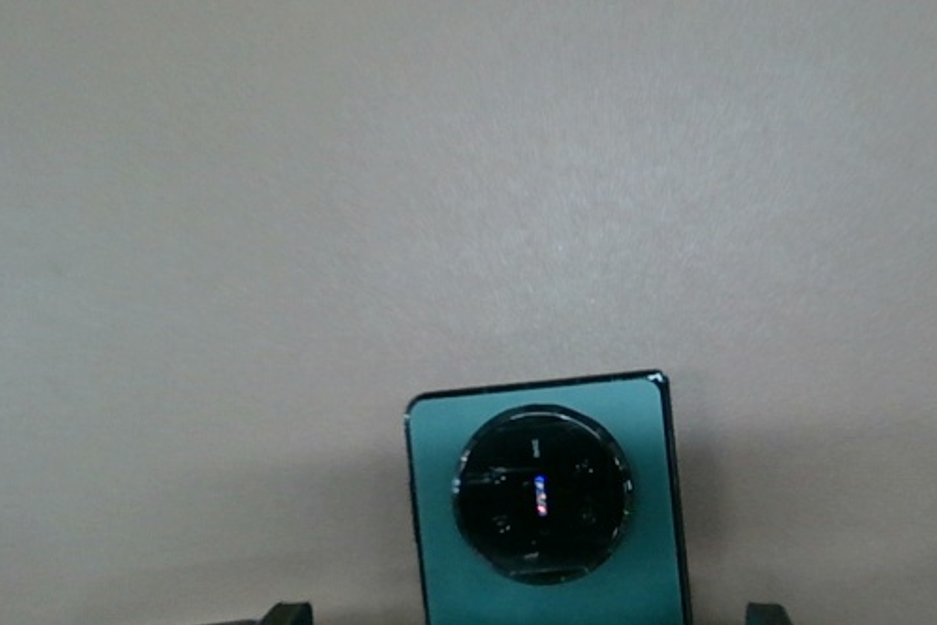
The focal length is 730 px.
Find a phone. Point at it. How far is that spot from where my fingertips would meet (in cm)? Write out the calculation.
Where the fingertips would meet: pixel (530, 621), depth: about 16.4 cm
Phone: pixel (542, 482), depth: about 16.8 cm
Ahead = object depth - fingertip depth = 16.8 - 16.4 = 0.4 cm
Right of the fingertips: about 0.3 cm
Down from the fingertips: about -3.1 cm
Total distance = sqrt(ahead^2 + right^2 + down^2) = sqrt(0.4^2 + 0.3^2 + (-3.1)^2) = 3.1 cm
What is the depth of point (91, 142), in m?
0.208
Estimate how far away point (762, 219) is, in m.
0.202
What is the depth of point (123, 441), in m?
0.209
